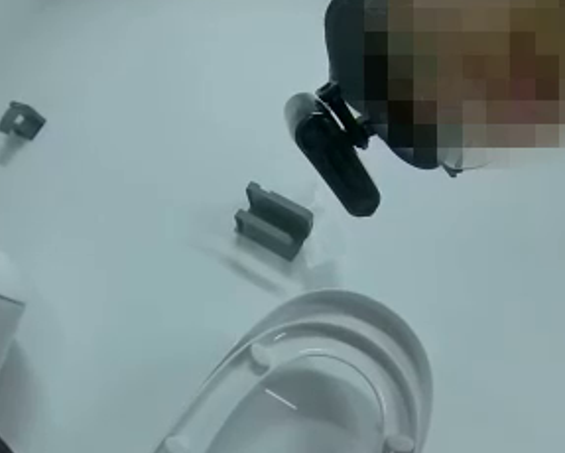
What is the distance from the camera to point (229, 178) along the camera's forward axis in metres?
0.83

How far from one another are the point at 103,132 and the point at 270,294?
2.629ft

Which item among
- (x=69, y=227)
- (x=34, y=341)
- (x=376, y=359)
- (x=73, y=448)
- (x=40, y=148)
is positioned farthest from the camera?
(x=40, y=148)

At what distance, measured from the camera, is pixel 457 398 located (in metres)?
0.56

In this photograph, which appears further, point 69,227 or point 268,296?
point 69,227

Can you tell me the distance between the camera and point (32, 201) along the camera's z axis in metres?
0.86

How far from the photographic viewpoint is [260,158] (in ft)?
2.78

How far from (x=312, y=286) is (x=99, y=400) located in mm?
623

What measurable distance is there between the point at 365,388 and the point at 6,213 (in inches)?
49.20

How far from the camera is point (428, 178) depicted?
80.6cm

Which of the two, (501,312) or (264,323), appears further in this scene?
(501,312)

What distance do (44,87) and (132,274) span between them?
1093 mm

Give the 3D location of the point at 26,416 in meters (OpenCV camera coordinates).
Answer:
(-0.754, 0.492, 0.550)

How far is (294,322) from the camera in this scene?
1.483 feet

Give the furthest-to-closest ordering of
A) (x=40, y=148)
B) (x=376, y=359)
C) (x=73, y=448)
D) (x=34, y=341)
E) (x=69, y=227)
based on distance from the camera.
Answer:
(x=40, y=148) > (x=69, y=227) > (x=34, y=341) > (x=73, y=448) > (x=376, y=359)

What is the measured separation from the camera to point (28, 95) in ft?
3.67

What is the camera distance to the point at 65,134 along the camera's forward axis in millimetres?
971

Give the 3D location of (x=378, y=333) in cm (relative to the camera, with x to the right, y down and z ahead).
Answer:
(17.4, 18.0, 49.0)

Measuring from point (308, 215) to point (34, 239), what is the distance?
85.4 cm

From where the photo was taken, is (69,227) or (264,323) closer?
(264,323)

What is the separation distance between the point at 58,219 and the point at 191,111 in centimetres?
53.9

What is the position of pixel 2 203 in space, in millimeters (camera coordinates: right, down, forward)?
(-1012, -169, 872)

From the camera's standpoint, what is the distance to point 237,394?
38.3cm
